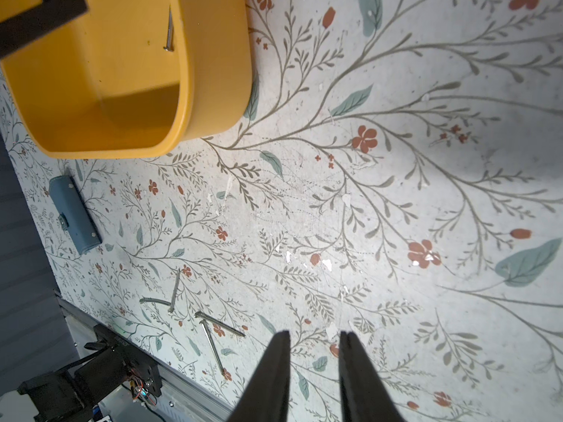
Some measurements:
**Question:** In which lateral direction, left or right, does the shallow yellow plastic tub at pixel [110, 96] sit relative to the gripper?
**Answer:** left

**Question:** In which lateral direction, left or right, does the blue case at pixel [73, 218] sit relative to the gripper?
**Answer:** left

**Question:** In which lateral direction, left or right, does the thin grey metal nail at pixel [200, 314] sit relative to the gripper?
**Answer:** left

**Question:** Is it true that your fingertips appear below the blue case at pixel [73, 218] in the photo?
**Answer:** yes

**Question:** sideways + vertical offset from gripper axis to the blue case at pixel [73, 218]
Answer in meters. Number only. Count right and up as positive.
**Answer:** (-0.358, -0.095)

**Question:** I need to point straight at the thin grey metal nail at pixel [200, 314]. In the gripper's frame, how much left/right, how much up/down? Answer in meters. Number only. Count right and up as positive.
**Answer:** (-0.142, -0.157)

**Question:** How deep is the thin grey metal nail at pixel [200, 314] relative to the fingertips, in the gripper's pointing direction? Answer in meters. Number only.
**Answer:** 0.147

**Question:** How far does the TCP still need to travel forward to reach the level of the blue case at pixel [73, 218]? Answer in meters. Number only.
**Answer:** 0.250

